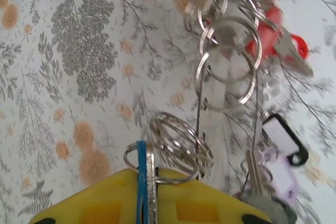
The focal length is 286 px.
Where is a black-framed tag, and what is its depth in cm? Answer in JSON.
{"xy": [284, 138], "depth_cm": 23.1}
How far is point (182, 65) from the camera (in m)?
0.290
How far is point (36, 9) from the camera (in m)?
0.419
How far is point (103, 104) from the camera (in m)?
0.335
